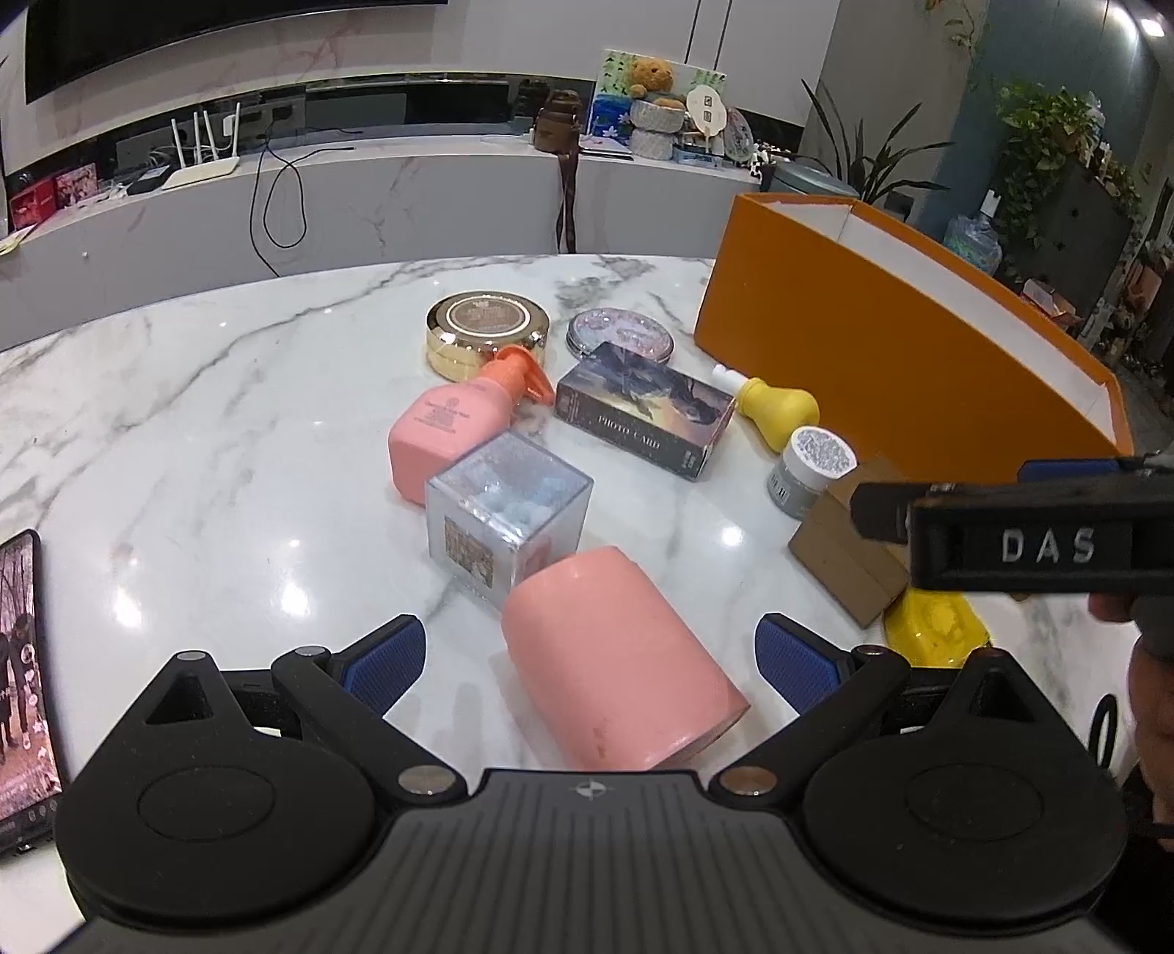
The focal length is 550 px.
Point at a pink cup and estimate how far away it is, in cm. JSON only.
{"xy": [619, 661], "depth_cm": 14.5}
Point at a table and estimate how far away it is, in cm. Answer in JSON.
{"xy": [183, 441], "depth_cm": 24.0}
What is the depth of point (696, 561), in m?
0.24
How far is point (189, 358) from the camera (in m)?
0.29
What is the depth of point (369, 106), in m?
1.11
